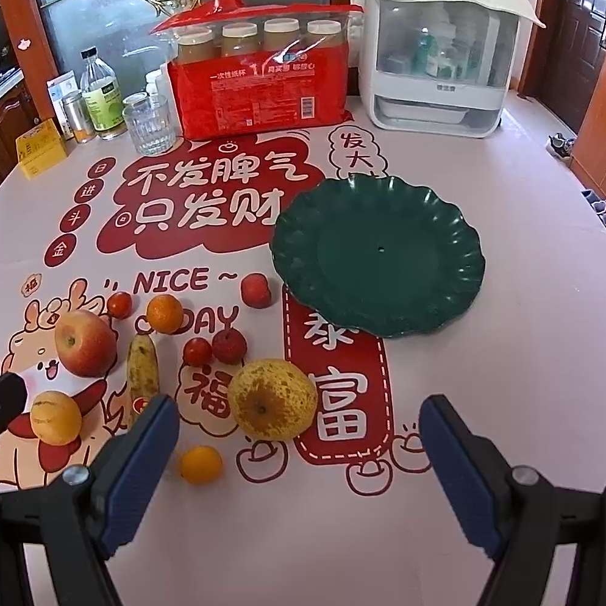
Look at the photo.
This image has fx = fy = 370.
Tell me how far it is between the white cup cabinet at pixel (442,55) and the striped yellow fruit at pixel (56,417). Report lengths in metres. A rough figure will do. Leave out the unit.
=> 0.69
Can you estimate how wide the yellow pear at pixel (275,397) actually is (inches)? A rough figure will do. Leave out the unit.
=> 3
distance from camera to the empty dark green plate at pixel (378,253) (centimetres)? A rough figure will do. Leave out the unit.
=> 41
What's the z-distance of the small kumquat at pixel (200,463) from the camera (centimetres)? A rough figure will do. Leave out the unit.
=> 27
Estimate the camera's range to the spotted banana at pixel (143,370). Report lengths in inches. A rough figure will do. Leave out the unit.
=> 12
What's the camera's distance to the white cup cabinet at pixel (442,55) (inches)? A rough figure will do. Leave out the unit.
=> 18
